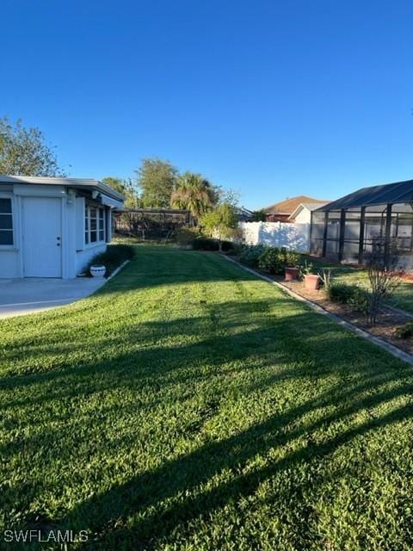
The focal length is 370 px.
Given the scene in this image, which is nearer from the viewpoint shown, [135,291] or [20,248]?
[135,291]

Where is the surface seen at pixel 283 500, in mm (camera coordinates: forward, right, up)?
(2113, 444, -1296)

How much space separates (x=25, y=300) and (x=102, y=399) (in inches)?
192

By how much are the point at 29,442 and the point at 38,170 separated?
88.8 ft

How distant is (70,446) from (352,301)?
19.5 feet

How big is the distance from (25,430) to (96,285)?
6.69 meters

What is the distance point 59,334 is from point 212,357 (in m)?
2.21

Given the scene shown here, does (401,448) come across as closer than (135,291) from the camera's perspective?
Yes

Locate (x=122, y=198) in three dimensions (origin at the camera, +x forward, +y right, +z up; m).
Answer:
(16.02, -3.66, 3.36)

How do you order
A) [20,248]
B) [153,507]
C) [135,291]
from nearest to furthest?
1. [153,507]
2. [135,291]
3. [20,248]

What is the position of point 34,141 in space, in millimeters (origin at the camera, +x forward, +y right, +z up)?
(25500, -11929, 9298)

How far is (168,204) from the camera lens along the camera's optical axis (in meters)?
43.0

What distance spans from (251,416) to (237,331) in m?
2.42

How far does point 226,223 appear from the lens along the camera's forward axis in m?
23.3

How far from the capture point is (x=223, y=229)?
23609mm

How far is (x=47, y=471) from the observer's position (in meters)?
2.31

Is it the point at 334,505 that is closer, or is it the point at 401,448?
the point at 334,505

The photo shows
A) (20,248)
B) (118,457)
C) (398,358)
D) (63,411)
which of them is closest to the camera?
(118,457)

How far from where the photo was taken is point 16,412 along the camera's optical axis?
9.79 ft

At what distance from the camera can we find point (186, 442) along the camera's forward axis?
265 centimetres

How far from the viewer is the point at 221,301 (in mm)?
7438

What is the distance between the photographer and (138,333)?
513cm

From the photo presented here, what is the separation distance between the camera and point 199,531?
189cm
